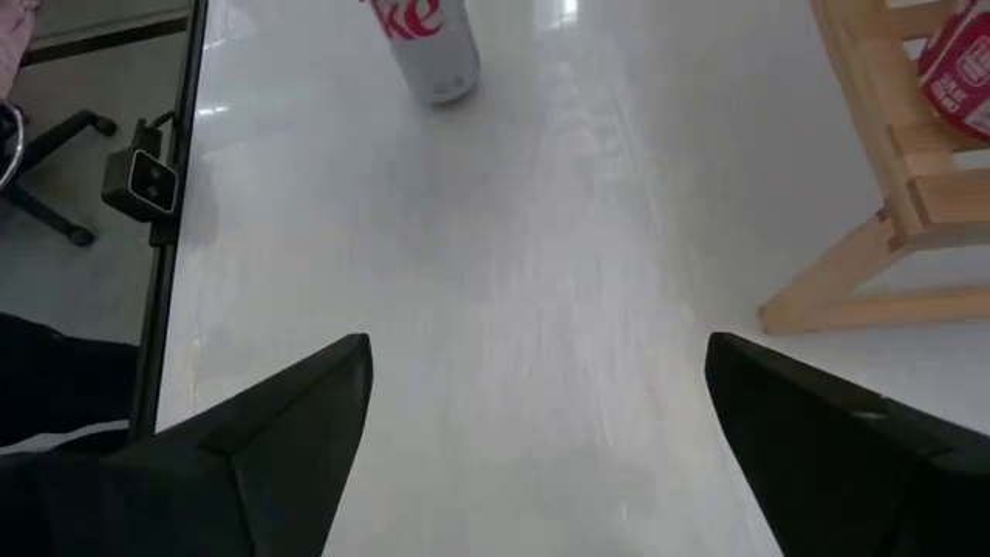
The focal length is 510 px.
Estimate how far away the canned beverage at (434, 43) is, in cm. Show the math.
True span ≈ 6.1 cm
Endpoints: (393, 55), (471, 33)
Span in the image = √((471 − 393)² + (55 − 33)²) = 81 px
Distance = focal length × true span ÷ span in the image = 510 × 6.1 ÷ 81 = 38.4 cm
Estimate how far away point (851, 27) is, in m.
0.210
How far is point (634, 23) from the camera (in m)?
0.441
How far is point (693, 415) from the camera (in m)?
0.324
